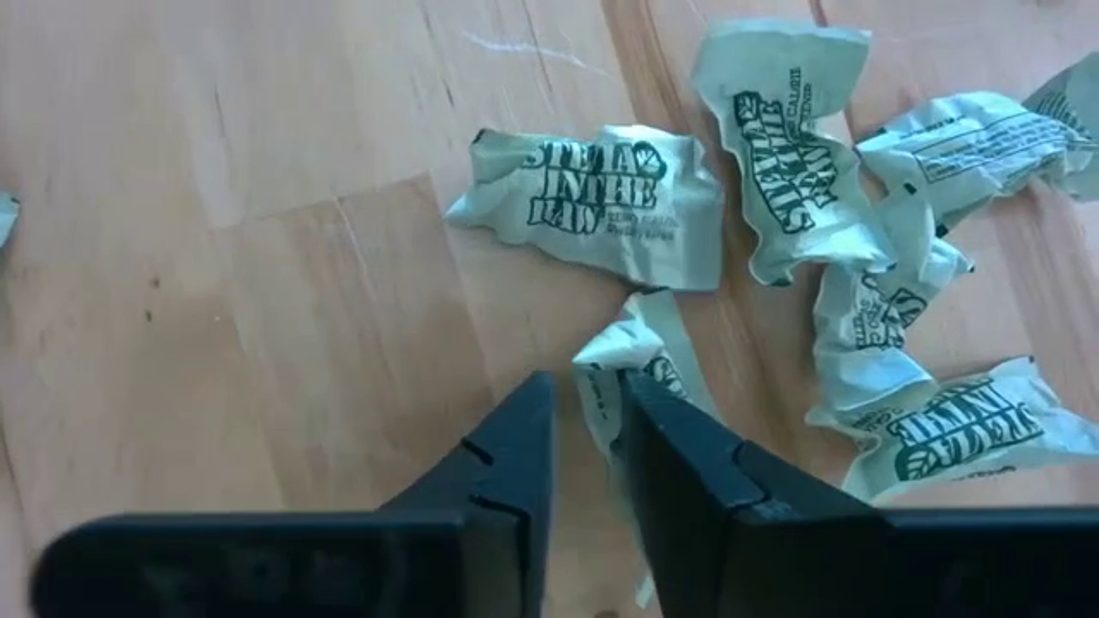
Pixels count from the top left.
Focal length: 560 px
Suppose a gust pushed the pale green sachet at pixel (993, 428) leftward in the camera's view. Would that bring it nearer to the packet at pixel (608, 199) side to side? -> Yes
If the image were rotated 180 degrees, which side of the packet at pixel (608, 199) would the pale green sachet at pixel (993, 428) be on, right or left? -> Left
